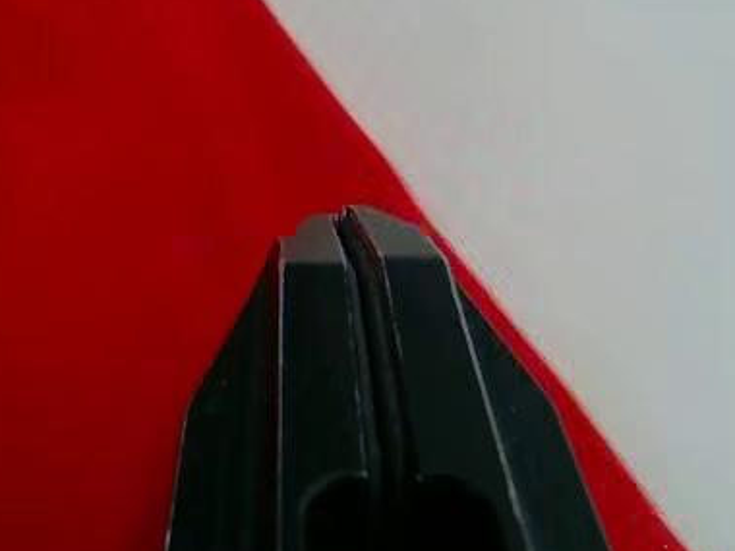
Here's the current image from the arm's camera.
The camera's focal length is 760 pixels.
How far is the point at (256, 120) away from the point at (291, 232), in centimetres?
The straight-line distance between the point at (256, 120) and the point at (291, 232) is 3.3 centimetres.

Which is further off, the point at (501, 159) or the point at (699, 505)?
Comparing the point at (501, 159) with the point at (699, 505), the object at greater depth is the point at (501, 159).

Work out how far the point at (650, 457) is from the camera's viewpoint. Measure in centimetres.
From the look of it, the point at (650, 457) is 12.0 centimetres from the camera.

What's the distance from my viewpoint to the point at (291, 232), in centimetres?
The depth at the point at (291, 232) is 13.7 centimetres.

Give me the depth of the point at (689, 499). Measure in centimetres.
The range from the camera to the point at (689, 499) is 11.6 centimetres.

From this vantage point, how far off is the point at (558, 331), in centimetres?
In this image, the depth of the point at (558, 331) is roughly 13.6 centimetres.

